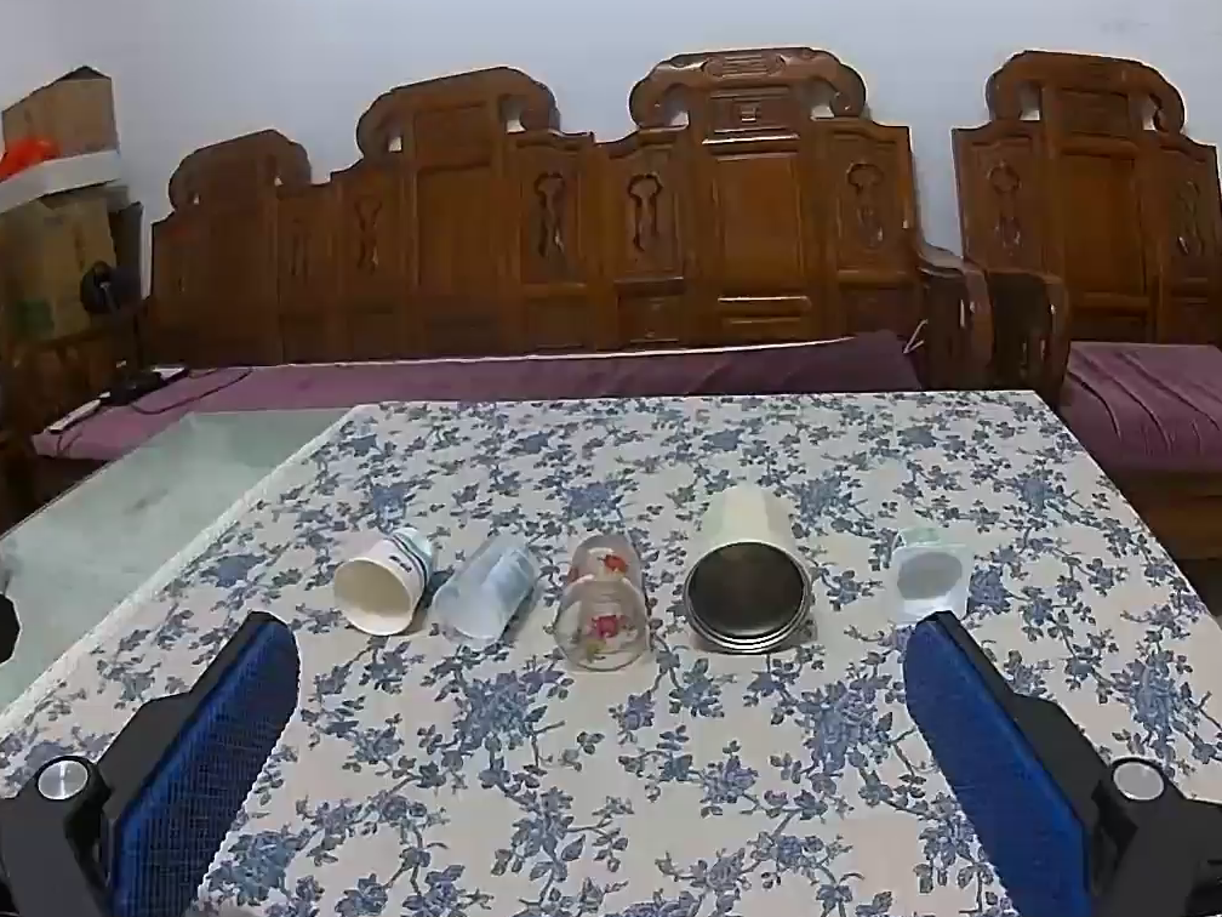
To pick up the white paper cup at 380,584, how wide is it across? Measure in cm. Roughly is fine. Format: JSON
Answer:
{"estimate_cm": 6}
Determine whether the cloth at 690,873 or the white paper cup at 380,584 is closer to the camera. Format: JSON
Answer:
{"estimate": "cloth"}
